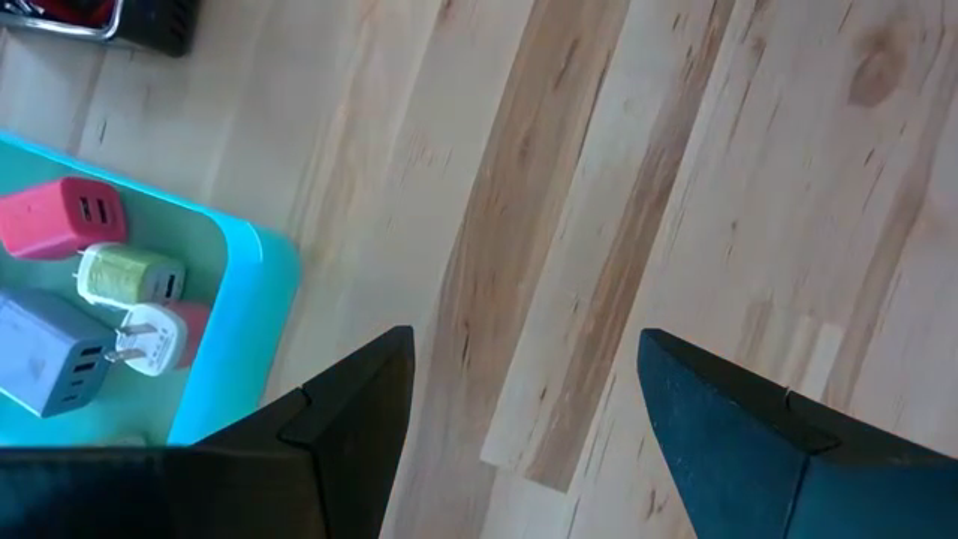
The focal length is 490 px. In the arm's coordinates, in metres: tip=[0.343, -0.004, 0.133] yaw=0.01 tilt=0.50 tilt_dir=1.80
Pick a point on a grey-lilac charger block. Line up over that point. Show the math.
Grey-lilac charger block: pixel (48, 355)
Spot straight below the gripper: (535, 349)
Offset right in the image ≈ -0.240 m
Offset up in the image ≈ -0.004 m
Image right, in the arm's axes = (cos(yaw), sin(yaw)) = (cos(0.01), sin(0.01)) = (1.000, 0.010)
Image up, in the arm's axes = (-sin(yaw), cos(yaw)) = (-0.010, 1.000)
Move = offset right · image right + offset up · image up = -0.240 · (1.000, 0.010) + (-0.004) · (-0.010, 1.000) = (-0.240, -0.006) m
Goal = tip + move = (0.343, -0.004) + (-0.240, -0.006) = (0.103, -0.010) m
Length of the move = √((-0.240)² + (-0.006)²) = 0.240 m
Already lined up (within 0.02 m)? 0.240 ≥ 0.02, so no
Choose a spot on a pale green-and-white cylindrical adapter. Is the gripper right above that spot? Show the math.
Pale green-and-white cylindrical adapter: pixel (129, 276)
Spot straight below the gripper: (535, 349)
Offset right in the image ≈ -0.193 m
Offset up in the image ≈ 0.035 m
Image right, in the arm's axes = (cos(yaw), sin(yaw)) = (cos(0.01), sin(0.01)) = (1.000, 0.010)
Image up, in the arm's axes = (-sin(yaw), cos(yaw)) = (-0.010, 1.000)
Move = offset right · image right + offset up · image up = -0.193 · (1.000, 0.010) + 0.035 · (-0.010, 1.000) = (-0.193, 0.033) m
Goal = tip + move = (0.343, -0.004) + (-0.193, 0.033) = (0.150, 0.029) m
Length of the move = √((-0.193)² + 0.033²) = 0.196 m
Lined up (within 0.02 m)? 0.196 ≥ 0.02, so no
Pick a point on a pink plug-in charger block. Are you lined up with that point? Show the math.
Pink plug-in charger block: pixel (62, 217)
Spot straight below the gripper: (535, 349)
Offset right in the image ≈ -0.226 m
Offset up in the image ≈ 0.063 m
Image right, in the arm's axes = (cos(yaw), sin(yaw)) = (cos(0.01), sin(0.01)) = (1.000, 0.010)
Image up, in the arm's axes = (-sin(yaw), cos(yaw)) = (-0.010, 1.000)
Move = offset right · image right + offset up · image up = -0.226 · (1.000, 0.010) + 0.063 · (-0.010, 1.000) = (-0.227, 0.061) m
Goal = tip + move = (0.343, -0.004) + (-0.227, 0.061) = (0.116, 0.057) m
Length of the move = √((-0.227)² + 0.061²) = 0.235 m
Lined up (within 0.02 m)? 0.235 ≥ 0.02, so no
